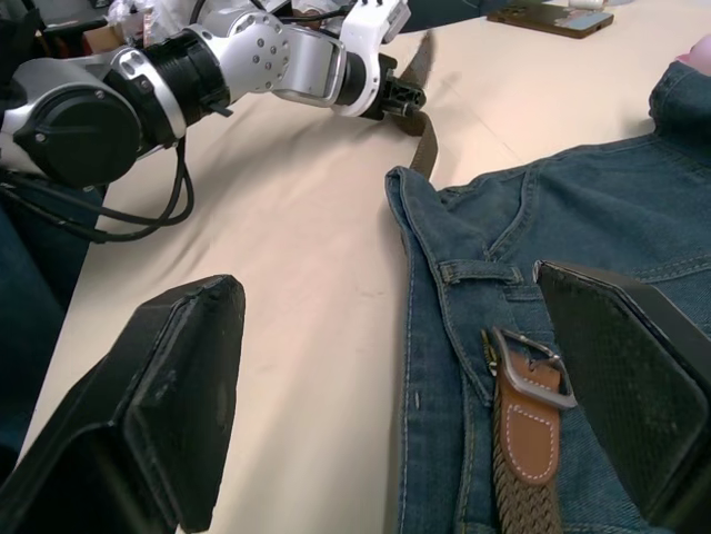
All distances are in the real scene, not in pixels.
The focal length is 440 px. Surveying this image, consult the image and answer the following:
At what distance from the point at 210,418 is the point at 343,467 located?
15.4 centimetres

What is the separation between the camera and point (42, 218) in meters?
0.28

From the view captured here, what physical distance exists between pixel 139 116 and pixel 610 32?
0.59 meters

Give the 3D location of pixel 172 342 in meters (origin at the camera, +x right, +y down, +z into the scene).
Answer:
(-0.027, 0.013, 0.065)

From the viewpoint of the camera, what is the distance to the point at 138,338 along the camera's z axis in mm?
65

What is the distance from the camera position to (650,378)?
0.210ft

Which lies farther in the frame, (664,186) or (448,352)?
(664,186)

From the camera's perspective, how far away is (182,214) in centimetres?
35.8

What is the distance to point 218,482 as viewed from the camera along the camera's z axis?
0.245 ft

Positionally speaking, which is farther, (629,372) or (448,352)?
(448,352)

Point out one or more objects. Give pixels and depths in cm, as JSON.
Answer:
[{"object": "braided belt", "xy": [522, 488], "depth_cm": 17.0}, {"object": "buckle", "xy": [531, 366], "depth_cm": 20.6}]

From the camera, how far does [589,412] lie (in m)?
0.08

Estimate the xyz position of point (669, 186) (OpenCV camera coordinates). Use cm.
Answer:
(23.3, -5.2, 31.8)

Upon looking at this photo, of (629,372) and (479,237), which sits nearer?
(629,372)

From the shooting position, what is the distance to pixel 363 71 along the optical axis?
38.0cm

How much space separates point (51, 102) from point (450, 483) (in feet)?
0.90

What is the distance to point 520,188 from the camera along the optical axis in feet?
1.12

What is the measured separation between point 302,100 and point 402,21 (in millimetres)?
125
